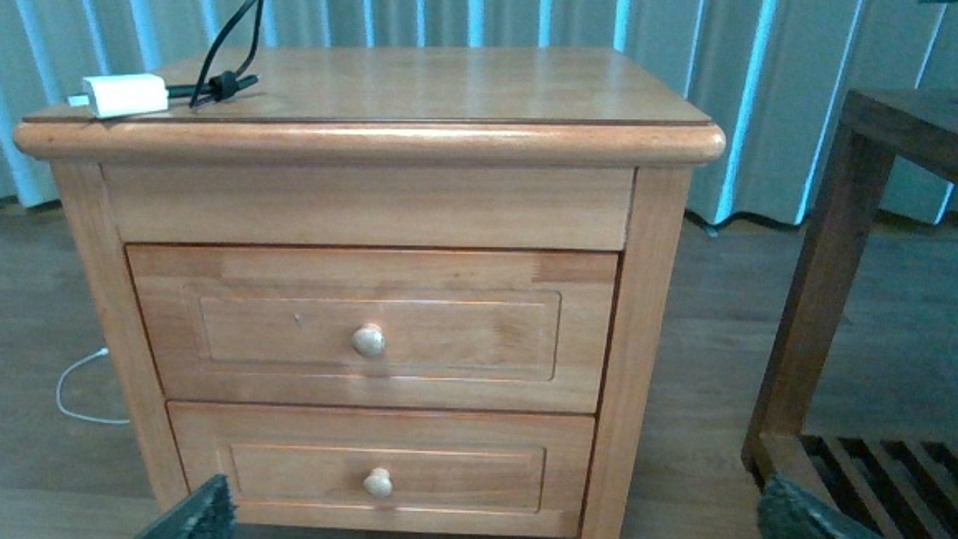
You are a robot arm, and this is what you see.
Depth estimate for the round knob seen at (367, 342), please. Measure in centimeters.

roughly 52cm

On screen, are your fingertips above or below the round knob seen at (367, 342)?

below

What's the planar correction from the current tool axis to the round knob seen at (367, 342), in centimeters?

left 6cm, then down 19cm

